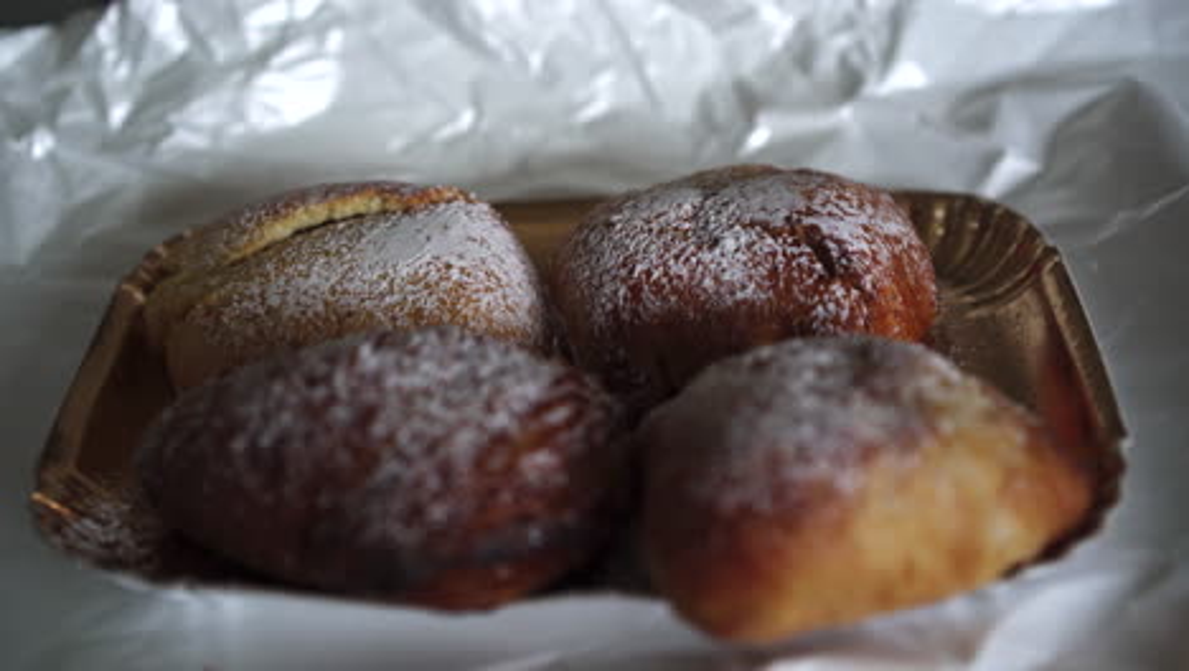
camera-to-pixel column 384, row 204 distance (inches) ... 17
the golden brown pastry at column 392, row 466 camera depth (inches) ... 13
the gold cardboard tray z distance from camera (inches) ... 17
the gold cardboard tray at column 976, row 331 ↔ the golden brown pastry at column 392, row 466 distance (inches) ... 6
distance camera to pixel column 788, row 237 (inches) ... 16
